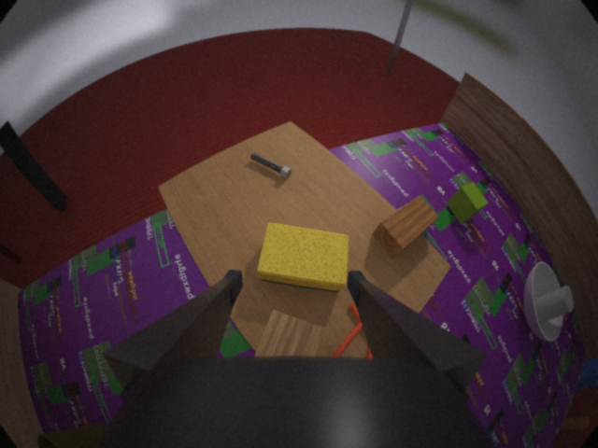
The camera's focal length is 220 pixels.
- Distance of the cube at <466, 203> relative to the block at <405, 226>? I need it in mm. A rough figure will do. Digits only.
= 145
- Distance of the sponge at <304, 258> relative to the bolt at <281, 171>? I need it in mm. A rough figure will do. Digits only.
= 139
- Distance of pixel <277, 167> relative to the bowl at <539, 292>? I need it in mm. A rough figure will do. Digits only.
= 556
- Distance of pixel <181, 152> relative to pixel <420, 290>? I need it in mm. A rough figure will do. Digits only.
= 1414
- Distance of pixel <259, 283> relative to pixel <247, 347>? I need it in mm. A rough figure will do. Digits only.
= 73
